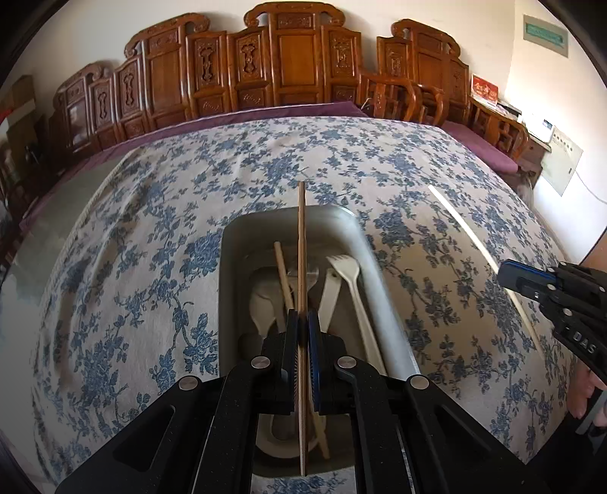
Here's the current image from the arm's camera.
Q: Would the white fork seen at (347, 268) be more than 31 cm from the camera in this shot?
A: No
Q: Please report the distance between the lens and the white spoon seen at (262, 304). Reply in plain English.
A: Roughly 19.4 cm.
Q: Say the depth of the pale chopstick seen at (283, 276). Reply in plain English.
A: 20.6 cm, roughly.
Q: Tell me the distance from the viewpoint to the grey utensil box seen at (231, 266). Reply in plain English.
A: The grey utensil box seen at (231, 266) sits about 20.2 cm away.
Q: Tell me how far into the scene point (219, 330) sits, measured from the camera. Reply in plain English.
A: Around 14.2 cm.
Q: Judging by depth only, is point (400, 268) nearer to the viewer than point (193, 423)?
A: No
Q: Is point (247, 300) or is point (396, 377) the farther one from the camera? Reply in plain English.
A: Point (247, 300) is further.
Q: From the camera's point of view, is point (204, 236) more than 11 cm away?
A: Yes
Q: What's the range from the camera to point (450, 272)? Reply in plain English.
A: Maybe 23.7 cm.
